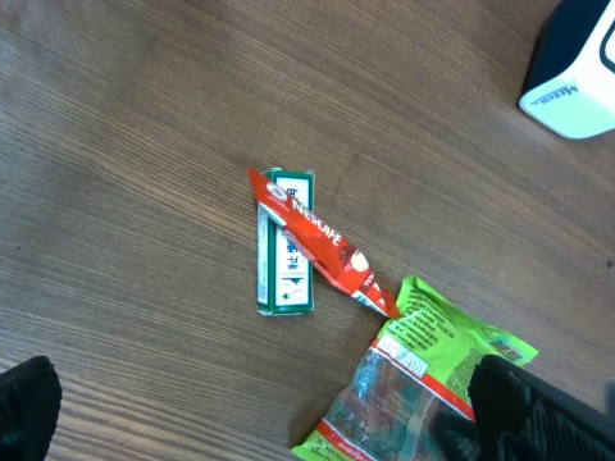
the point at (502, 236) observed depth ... 0.392 metres
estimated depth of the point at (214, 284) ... 0.281 metres
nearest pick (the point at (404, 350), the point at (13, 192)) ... The point at (13, 192)
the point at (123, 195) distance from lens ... 0.258 metres
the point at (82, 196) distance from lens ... 0.248 metres
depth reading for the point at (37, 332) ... 0.235 metres
